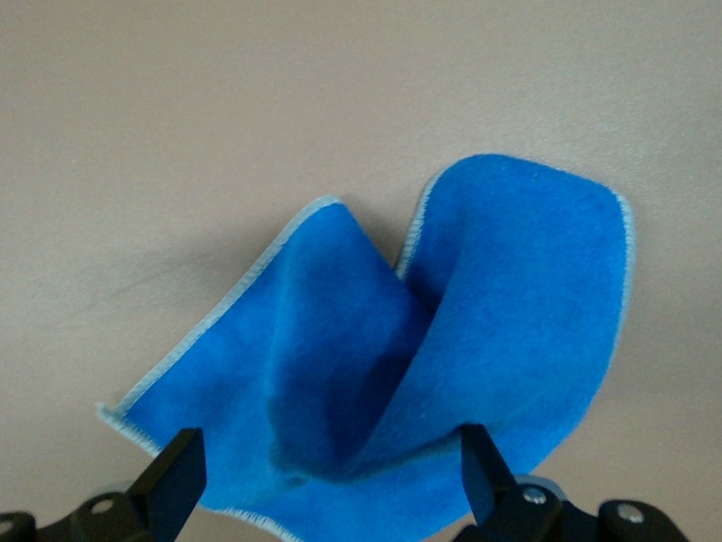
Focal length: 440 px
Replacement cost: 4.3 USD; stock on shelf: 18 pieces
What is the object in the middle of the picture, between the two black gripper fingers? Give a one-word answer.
Cloth
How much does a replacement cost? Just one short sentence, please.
A replacement costs 4.3 USD.
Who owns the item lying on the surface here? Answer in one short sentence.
I can't tell who owns it from the photo.
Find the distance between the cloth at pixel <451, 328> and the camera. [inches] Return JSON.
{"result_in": 6.0}
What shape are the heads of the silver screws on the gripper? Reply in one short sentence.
The screw heads are round.
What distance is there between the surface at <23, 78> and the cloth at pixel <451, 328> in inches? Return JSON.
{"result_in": 9.1}
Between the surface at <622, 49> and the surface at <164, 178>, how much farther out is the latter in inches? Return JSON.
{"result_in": 1.3}
